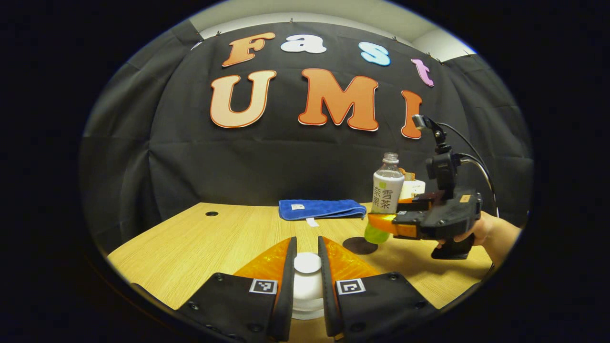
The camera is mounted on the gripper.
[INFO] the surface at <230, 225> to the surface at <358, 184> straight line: 54.6 cm.
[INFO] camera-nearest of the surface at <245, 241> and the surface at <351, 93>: The surface at <245, 241>.
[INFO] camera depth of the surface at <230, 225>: 43.4 cm.
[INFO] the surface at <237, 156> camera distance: 60.2 cm.
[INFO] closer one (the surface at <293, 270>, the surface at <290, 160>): The surface at <293, 270>.
